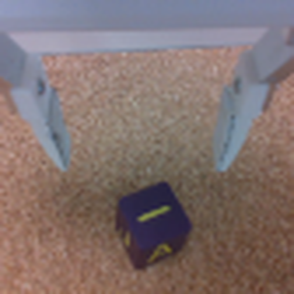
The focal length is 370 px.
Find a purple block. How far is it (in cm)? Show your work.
Position in the image: (152, 222)
Edges: (124, 236), (181, 210)
Span in pixels = √((181 - 124)² + (236 - 210)²) = 63 px
Physical span ≈ 3.7 cm
Depth = focal length × physical span / span in pixels = 370 × 3.7 / 63 = 21.7 cm
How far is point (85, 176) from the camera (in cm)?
26.7
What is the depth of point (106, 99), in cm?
31.2
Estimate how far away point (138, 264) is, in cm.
22.1
